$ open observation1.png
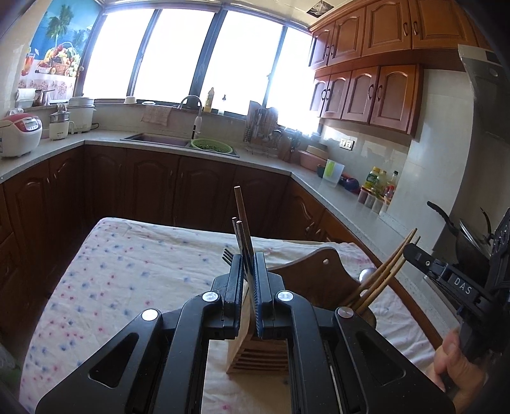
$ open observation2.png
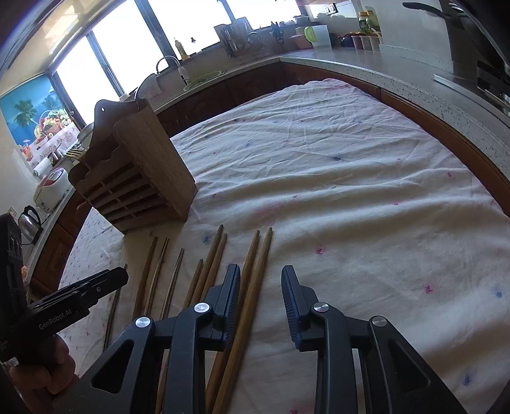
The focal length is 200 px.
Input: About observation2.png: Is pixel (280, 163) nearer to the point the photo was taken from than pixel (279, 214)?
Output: No.
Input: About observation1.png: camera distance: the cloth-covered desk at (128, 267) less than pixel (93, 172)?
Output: Yes.
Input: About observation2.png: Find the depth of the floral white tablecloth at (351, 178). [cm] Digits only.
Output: 17.6
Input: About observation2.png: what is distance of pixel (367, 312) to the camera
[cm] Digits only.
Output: 9.7
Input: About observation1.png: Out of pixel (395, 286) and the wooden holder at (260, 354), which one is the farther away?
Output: pixel (395, 286)
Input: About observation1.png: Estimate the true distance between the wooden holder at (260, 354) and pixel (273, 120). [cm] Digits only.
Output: 155.5
